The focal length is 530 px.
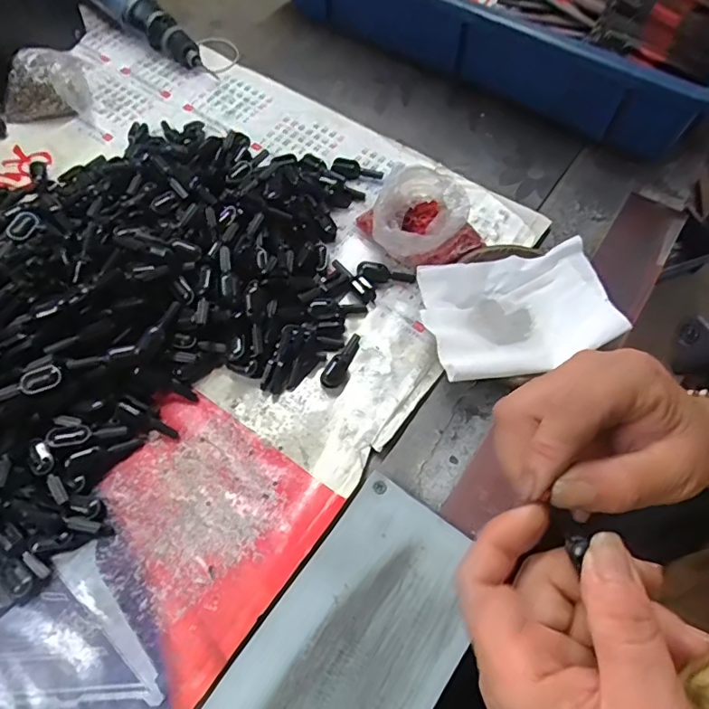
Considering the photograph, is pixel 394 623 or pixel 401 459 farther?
pixel 401 459

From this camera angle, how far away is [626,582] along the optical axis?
189mm

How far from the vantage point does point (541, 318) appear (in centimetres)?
37.1

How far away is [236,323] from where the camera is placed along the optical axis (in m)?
0.348

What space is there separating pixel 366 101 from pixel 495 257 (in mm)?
227

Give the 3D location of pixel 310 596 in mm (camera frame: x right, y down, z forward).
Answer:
(-24, 133, 293)

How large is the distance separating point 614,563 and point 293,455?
0.640 ft

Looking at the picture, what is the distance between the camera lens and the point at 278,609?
29.2 centimetres

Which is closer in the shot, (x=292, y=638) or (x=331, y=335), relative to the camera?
(x=292, y=638)

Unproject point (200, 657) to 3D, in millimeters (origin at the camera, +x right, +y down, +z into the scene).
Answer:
(-81, 159, 280)

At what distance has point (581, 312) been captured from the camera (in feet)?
1.205

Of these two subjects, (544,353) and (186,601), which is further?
(544,353)

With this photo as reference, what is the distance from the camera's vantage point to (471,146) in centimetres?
48.3

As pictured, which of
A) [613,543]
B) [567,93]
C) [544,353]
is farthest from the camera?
[567,93]

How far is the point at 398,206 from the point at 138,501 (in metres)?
0.275

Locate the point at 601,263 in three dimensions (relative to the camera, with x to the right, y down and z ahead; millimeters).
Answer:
(191, -70, 412)

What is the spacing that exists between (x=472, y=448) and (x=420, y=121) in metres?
0.322

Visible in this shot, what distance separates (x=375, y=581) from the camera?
296mm

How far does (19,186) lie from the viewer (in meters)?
0.437

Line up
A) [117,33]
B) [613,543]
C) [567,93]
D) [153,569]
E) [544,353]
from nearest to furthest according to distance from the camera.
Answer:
[613,543] < [153,569] < [544,353] < [567,93] < [117,33]

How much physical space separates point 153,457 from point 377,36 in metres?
0.453

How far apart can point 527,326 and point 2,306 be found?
0.337 meters

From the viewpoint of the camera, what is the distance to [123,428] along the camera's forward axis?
0.330 meters
